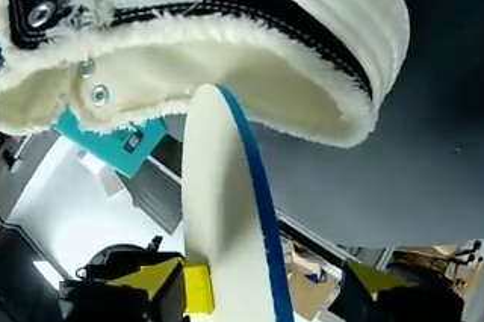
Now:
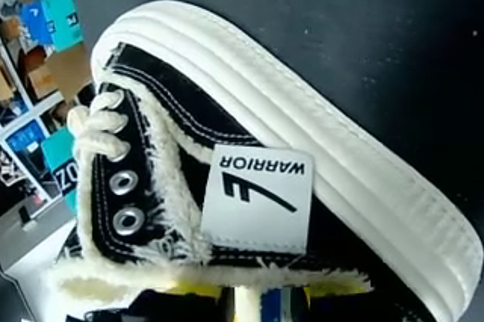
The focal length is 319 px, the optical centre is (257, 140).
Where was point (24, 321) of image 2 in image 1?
[36, 262]
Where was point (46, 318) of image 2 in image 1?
[56, 252]
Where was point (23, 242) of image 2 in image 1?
[14, 185]
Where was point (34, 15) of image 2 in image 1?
out of view
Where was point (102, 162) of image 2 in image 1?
out of view
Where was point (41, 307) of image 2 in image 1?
[49, 243]
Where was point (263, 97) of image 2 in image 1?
out of view
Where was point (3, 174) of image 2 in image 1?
out of view
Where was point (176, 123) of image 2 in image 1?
out of view
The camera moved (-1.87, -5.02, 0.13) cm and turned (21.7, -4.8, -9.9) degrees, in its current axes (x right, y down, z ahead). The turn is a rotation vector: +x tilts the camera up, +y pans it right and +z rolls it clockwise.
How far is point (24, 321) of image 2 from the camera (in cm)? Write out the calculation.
Match in image 1: (36, 262)
Lens distortion: too large to triangulate
Depth ≈ 226.9 cm
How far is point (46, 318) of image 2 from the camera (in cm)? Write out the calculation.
Match in image 1: (56, 252)
Lens distortion: too large to triangulate
Depth ≈ 256.4 cm
